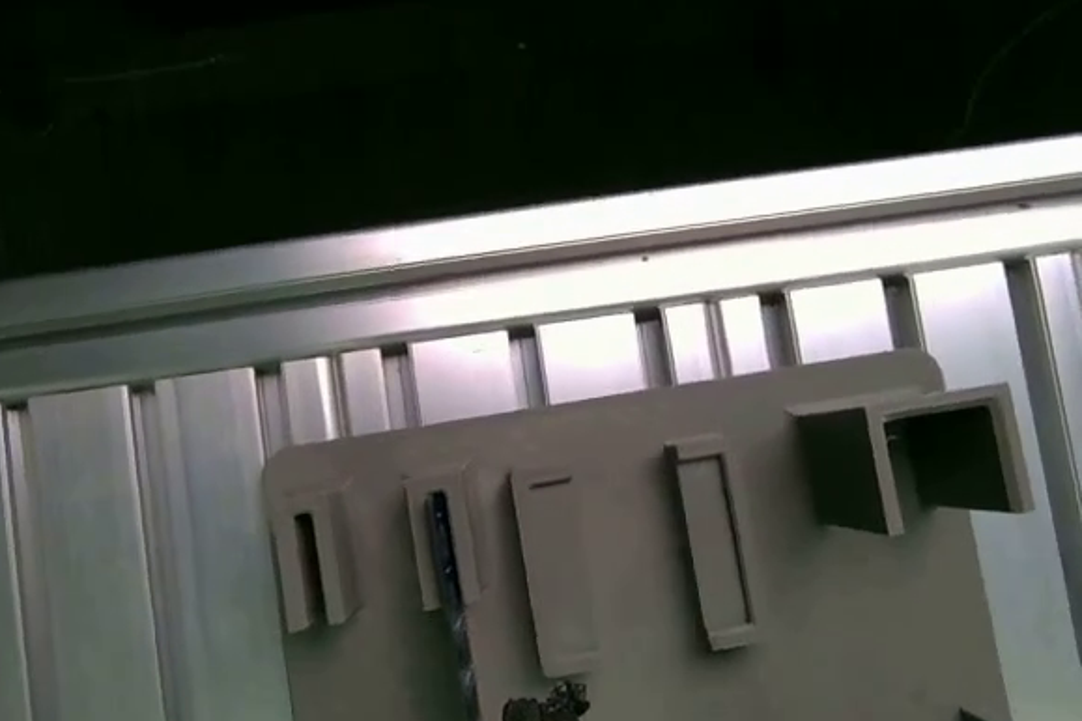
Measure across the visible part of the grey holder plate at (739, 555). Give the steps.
Physical size ≈ 20.7 cm
Opposite edges: (292, 690), (983, 597)
Apparent size = √((983 - 292)² + (690 - 597)²) = 697 px
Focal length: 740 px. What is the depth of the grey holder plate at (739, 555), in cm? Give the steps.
Depth = focal length × physical size / apparent size = 740 × 20.7 / 697 = 22.0 cm
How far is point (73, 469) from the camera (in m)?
0.224
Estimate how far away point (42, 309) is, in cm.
22.5
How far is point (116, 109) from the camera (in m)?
0.950
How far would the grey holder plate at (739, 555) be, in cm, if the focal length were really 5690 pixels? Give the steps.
Depth = focal length × physical size / apparent size = 5690 × 20.7 / 697 = 169.0 cm
